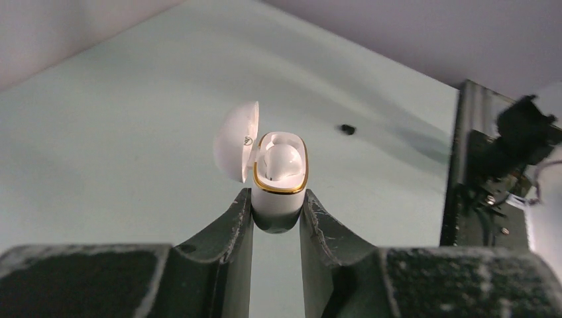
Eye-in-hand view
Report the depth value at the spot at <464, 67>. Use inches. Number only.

28.8

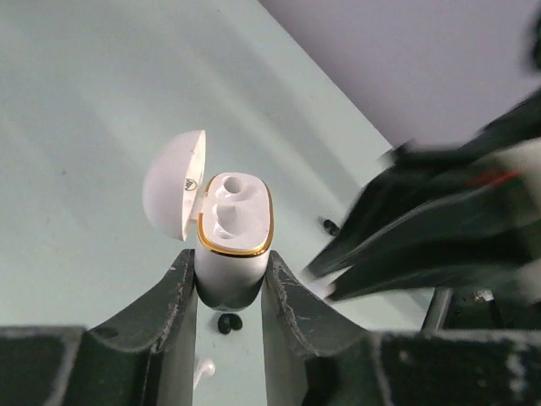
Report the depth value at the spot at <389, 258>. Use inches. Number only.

9.3

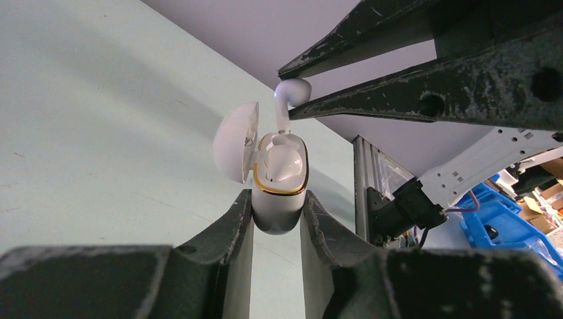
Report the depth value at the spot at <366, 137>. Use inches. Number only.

32.4

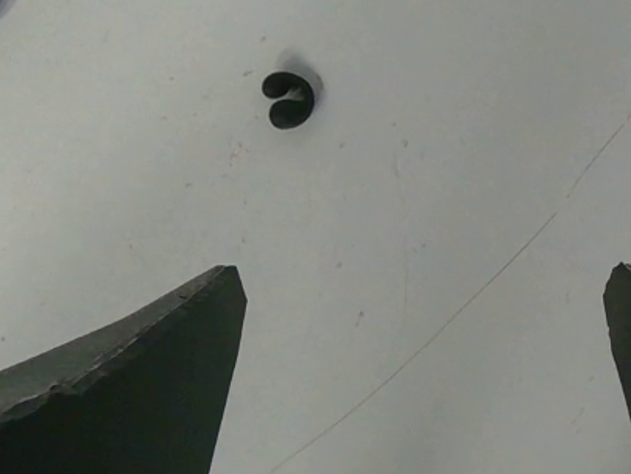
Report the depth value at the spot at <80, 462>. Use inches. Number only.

3.4

